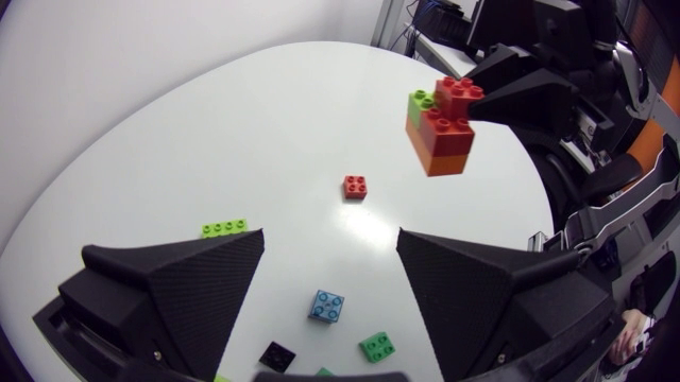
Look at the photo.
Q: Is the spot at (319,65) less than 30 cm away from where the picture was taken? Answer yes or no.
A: no
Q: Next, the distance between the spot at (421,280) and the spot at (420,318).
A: 26.1 cm
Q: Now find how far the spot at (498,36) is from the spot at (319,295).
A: 135.3 cm
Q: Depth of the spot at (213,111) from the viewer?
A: 45.2 cm
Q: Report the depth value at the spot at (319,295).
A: 24.4 cm
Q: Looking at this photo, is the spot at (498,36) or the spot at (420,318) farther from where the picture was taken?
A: the spot at (498,36)
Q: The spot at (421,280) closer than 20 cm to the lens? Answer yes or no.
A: yes
